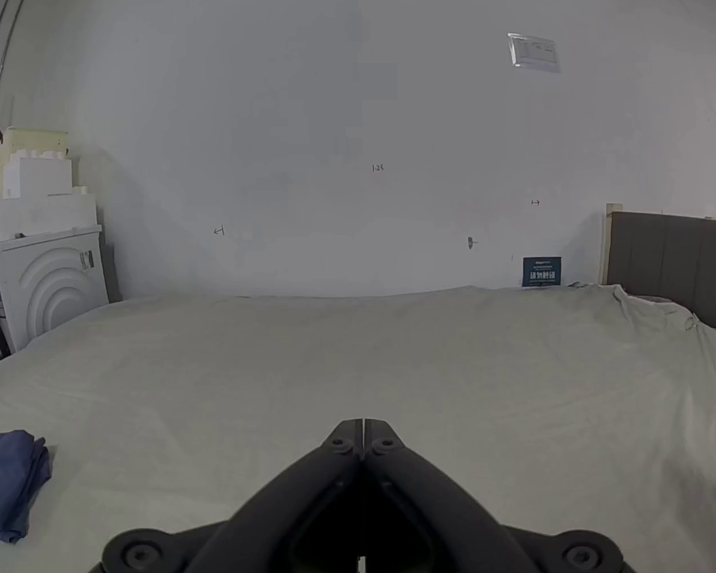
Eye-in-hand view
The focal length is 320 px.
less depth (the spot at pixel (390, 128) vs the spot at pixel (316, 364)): spot at pixel (316, 364)
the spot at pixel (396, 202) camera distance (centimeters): 112.7
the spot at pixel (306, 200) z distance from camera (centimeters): 115.0
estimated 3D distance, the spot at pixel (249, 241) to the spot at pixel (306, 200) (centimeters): 27.4
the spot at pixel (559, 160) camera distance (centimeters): 103.6
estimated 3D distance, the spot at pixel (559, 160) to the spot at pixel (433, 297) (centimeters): 75.0
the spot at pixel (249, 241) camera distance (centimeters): 119.9
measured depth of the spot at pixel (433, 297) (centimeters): 105.0
